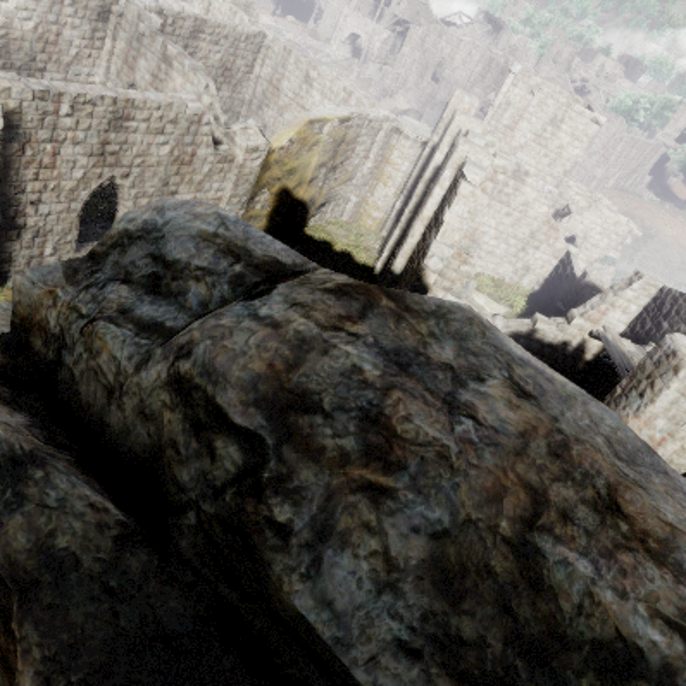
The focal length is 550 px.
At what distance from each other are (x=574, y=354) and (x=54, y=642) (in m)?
24.2

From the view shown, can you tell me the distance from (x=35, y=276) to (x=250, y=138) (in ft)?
67.0

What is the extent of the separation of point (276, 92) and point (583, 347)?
2231 cm

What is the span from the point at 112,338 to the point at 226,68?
32.7m

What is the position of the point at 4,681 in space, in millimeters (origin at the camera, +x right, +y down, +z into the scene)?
(-1087, 1081, 1887)

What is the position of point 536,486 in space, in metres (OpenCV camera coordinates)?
(0.57, 0.41, 1.63)

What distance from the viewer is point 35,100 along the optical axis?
14643 mm

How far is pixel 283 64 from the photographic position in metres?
30.9

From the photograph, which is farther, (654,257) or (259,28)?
(654,257)

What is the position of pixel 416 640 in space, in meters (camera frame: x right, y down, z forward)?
(0.20, 0.80, 1.56)

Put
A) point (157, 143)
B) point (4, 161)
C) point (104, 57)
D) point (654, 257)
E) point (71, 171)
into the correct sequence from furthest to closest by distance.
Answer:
point (654, 257) > point (104, 57) > point (157, 143) > point (71, 171) > point (4, 161)

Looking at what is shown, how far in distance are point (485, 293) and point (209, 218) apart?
2866cm

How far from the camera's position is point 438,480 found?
1651 millimetres

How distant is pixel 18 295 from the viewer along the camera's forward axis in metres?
2.81

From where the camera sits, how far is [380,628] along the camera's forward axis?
1575mm

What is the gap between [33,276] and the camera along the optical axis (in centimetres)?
276

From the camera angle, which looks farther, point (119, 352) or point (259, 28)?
point (259, 28)

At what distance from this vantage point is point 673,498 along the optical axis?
1.71 metres

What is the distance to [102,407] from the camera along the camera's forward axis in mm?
2296

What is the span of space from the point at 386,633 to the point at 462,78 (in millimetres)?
71291

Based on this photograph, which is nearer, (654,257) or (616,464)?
(616,464)

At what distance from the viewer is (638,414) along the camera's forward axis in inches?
481

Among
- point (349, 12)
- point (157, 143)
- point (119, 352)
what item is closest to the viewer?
point (119, 352)
